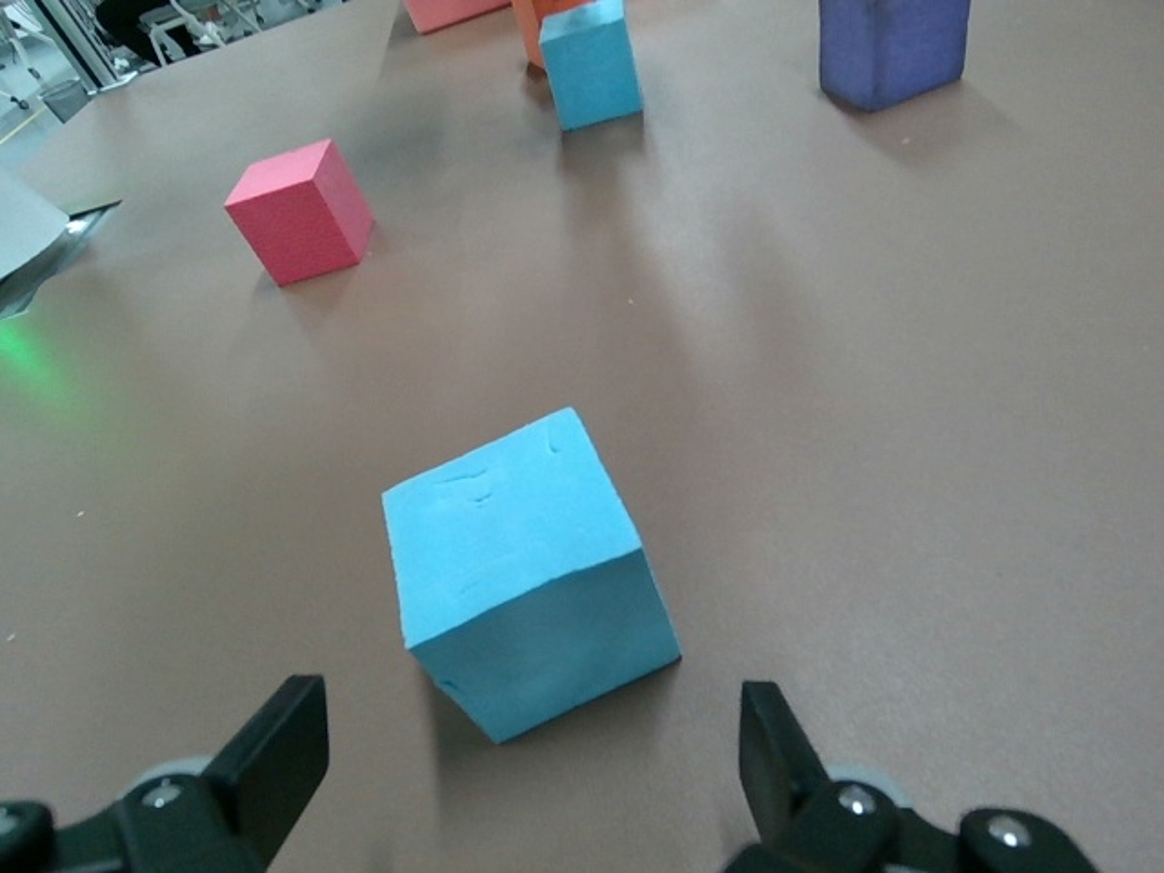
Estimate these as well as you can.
**Question:** In the camera view, does sliding the blue block near column 886, row 50 away from the resting block near column 531, row 604 mean moving it right or left?
**Answer:** Right

**Question:** If the image were rotated 90 degrees clockwise, would the resting block near column 531, row 604 be above or below the blue block near column 886, row 50?
**Answer:** Above

**Question:** In a re-render with exponential distance fog, which would show stronger contrast, the blue block near column 886, row 50 or the resting block near column 531, row 604?
**Answer:** The resting block

